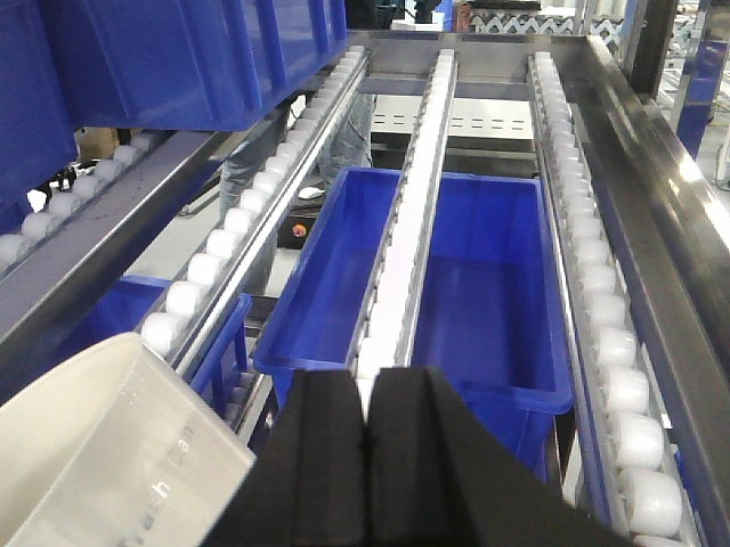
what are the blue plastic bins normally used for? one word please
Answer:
storage
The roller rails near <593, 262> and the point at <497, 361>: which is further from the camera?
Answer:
the point at <497, 361>
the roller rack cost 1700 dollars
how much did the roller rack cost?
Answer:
1700 dollars
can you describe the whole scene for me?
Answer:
this looks like a metal flow rack with long rails lined with small white rollers, seen from a wrist or hand-held camera. an empty blue bin sits below the rails and more blue plastic is at the upper left. a pale cup-like object is at the lower left, a dark gripper pokes in at the bottom, and someone's legs are visible behind the rack.
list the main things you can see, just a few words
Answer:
roller rails, blue bins, pale cup-like object, dark gripper
